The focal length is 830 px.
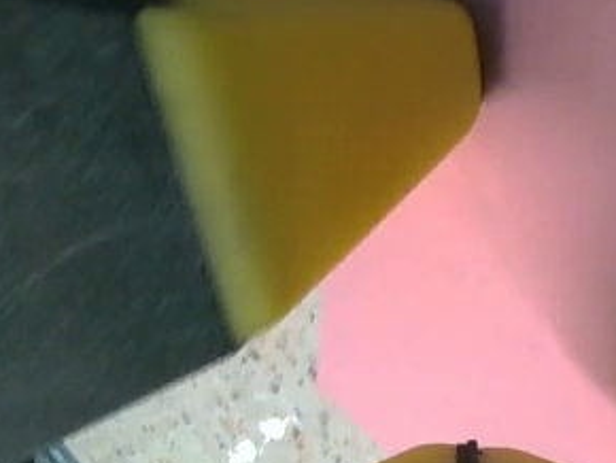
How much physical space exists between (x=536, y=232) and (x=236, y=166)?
4.4cm

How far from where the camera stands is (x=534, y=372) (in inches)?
4.38

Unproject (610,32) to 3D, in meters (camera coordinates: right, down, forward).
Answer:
(0.031, -0.021, 0.082)

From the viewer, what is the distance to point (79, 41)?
69mm

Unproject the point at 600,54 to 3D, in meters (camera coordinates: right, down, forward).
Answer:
(0.031, -0.019, 0.084)

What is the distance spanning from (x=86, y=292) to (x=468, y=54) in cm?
4.7

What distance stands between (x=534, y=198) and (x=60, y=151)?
55 millimetres

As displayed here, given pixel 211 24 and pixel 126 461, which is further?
pixel 126 461

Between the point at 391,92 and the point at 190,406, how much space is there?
0.481ft

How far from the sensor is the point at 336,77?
8.0 centimetres

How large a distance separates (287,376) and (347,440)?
1.8 centimetres

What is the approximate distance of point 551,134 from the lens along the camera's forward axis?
0.308 feet

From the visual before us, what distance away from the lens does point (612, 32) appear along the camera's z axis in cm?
8.2

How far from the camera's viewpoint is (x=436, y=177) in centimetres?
11.3

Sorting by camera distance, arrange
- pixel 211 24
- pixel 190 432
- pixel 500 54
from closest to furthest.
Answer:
pixel 211 24, pixel 500 54, pixel 190 432

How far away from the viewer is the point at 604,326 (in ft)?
0.321

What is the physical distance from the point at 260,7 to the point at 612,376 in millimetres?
62

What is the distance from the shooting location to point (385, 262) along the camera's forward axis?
0.424 feet

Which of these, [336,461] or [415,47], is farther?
[336,461]

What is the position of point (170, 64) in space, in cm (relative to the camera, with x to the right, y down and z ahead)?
(-1.1, -1.4, 7.0)

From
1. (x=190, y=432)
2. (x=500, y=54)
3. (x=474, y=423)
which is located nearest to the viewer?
(x=500, y=54)

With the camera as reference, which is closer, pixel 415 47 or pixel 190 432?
pixel 415 47

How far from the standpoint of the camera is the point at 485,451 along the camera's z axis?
8.7cm
